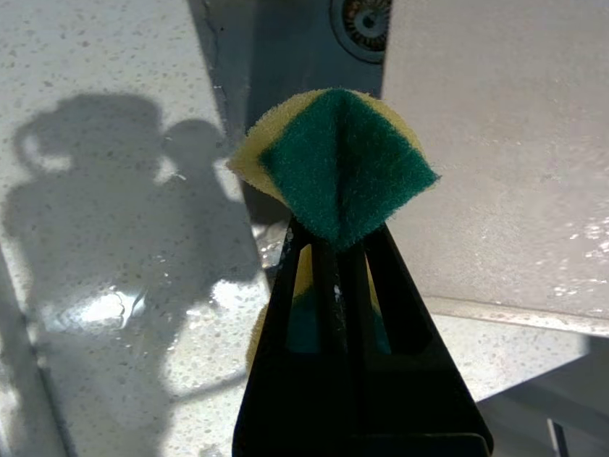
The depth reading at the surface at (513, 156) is 24.8 cm.
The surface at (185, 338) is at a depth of 31.8 cm.
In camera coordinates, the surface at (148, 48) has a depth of 31.8 cm.
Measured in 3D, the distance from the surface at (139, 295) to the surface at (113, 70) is 15.3 cm.
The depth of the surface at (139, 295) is 31.2 cm.
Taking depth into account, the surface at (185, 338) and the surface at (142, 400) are 5.0 cm apart.
